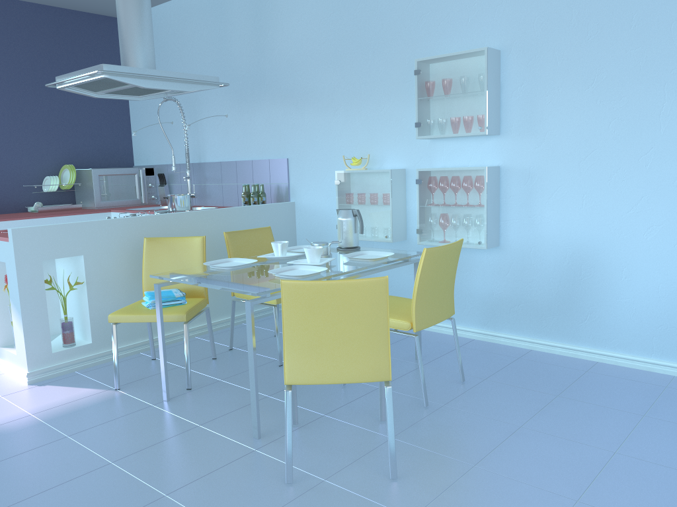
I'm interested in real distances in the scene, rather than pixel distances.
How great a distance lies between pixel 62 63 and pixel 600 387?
4943mm

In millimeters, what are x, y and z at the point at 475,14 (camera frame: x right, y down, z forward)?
(755, -1322, 3242)

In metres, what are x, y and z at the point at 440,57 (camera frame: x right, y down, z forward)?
(0.56, -1.08, 3.24)

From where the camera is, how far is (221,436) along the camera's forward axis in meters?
2.33

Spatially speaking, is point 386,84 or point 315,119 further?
point 315,119

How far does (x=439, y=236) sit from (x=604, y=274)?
898 mm

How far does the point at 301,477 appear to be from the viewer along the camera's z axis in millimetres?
2006

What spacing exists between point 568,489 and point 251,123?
3.50m

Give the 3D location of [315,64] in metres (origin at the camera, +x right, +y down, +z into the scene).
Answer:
(-0.16, -1.31, 4.05)

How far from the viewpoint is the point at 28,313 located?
297 centimetres

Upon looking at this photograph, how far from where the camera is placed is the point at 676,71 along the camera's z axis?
2655 millimetres

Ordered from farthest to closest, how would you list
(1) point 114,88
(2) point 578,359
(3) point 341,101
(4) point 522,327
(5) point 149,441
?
(3) point 341,101 > (1) point 114,88 > (4) point 522,327 > (2) point 578,359 > (5) point 149,441

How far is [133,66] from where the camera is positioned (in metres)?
3.58

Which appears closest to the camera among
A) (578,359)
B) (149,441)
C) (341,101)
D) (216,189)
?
(149,441)

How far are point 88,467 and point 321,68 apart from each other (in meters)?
2.89

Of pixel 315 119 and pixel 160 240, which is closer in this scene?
pixel 160 240

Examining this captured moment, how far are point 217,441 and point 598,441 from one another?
1.45 m

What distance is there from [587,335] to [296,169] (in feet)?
7.48

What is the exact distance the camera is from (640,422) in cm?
234

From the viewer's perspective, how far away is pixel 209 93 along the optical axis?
15.9 feet

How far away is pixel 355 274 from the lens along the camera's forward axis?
8.83ft

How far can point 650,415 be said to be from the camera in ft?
7.85

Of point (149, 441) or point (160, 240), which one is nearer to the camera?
point (149, 441)
